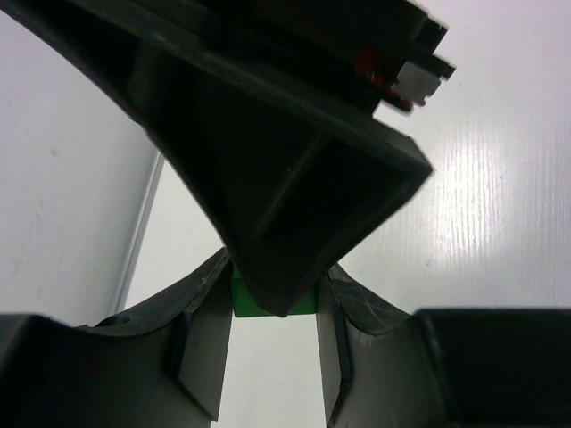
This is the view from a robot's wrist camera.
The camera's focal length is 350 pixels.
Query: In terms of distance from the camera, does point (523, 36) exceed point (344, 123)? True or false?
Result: True
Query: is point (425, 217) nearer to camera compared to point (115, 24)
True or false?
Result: False
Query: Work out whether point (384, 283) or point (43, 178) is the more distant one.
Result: Point (43, 178)
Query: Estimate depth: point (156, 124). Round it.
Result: 8 centimeters
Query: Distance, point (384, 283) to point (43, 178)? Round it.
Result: 49 centimeters
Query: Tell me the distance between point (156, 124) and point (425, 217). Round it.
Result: 32 centimeters
